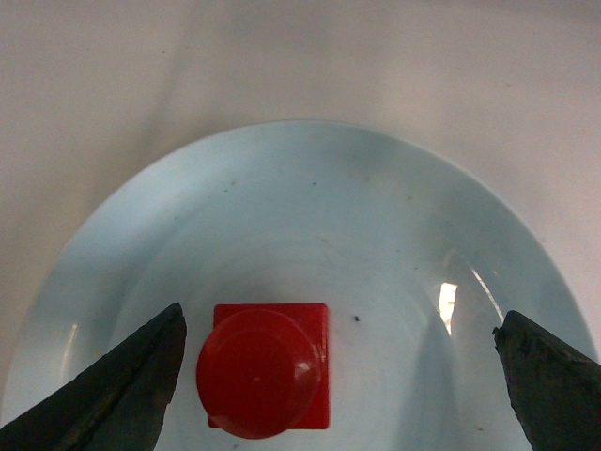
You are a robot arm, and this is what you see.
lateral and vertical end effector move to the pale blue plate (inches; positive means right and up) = 0.6, 0.2
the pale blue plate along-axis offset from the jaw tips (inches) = 1.9
